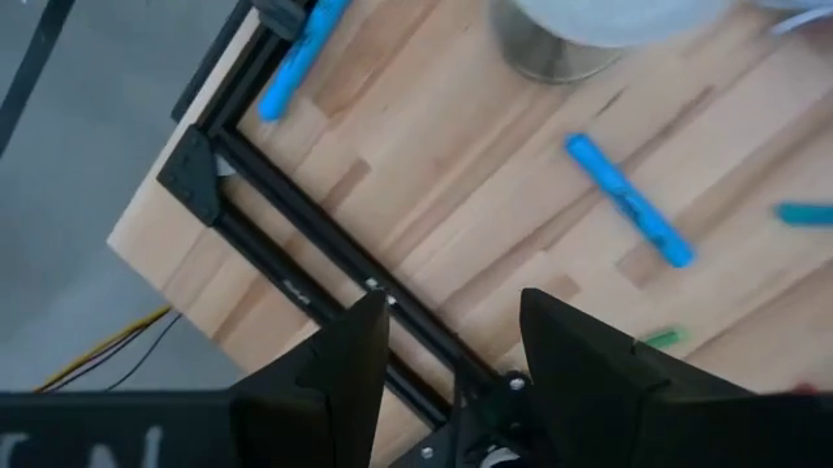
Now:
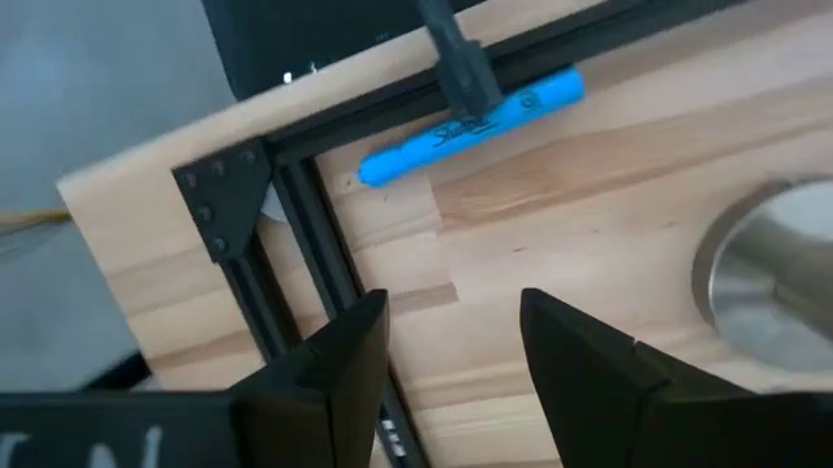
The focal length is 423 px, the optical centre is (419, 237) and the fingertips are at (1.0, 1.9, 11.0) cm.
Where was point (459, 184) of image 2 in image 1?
[327, 87]
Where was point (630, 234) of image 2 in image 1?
[445, 54]
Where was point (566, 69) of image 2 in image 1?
out of view
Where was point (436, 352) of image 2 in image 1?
[381, 214]
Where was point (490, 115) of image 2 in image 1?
[306, 28]
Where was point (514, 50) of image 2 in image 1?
out of view
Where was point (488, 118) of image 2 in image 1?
[307, 31]
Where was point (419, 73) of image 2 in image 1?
[257, 28]
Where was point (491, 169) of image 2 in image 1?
[340, 63]
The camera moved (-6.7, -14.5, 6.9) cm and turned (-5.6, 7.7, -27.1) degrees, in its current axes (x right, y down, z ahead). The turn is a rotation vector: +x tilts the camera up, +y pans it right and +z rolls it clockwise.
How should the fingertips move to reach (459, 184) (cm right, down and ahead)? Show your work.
Same point in image 1: (327, 87)
Lens distortion: small
With the camera's turn undone = (327, 87) rotated by (5.6, -7.7, 27.1) degrees = (358, -7)
Shift in y = -7 − 184 = -191 px
Pixels from centre = -7 − 237 = -244 px
Depth = (focal length × move down − pixels from centre × move ahead) ÷ shift = (423 × (-14.5) − (-244) × 6.9) ÷ (-191) = (-6133.5 − (-1683.6)) ÷ (-191) = -4449.9 ÷ (-191) = 23.3 cm
Right of the camera = (x − centre x) × depth ÷ focal length = (459 − 419) × 23.3 ÷ 423 = 2.2 cm
Down from the camera = (y − centre y) × depth ÷ focal length = (184 − 237) × 23.3 ÷ 423 = -2.9 cm
From the fingertips = (right, down, depth) − fingertips = (2.2, -2.9, 23.3) − (1.0, 1.9, 11.0) = (1.2, -4.8, 12.3) cm
Between the fingers? no
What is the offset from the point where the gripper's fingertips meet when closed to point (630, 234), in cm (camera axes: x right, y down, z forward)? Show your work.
Same point in image 1: (445, 54)
Lens distortion: small
With the camera's turn undone = (445, 54) rotated by (5.6, -7.7, 27.1) degrees = (483, 27)
Shift in y = 27 − 234 = -207 px
Pixels from centre = 27 − 237 = -210 px
Depth = (focal length × move down − pixels from centre × move ahead) ÷ shift = (423 × (-14.5) − (-210) × 6.9) ÷ (-207) = (-6133.5 − (-1449)) ÷ (-207) = -4684.5 ÷ (-207) = 22.6 cm
Right of the camera = (x − centre x) × depth ÷ focal length = (630 − 419) × 22.6 ÷ 423 = 11.3 cm
Down from the camera = (y − centre y) × depth ÷ focal length = (234 − 237) × 22.6 ÷ 423 = -0.2 cm
From the fingertips = (right, down, depth) − fingertips = (11.3, -0.2, 22.6) − (1.0, 1.9, 11.0) = (10.3, -2.1, 11.6) cm
Between the fingers? no
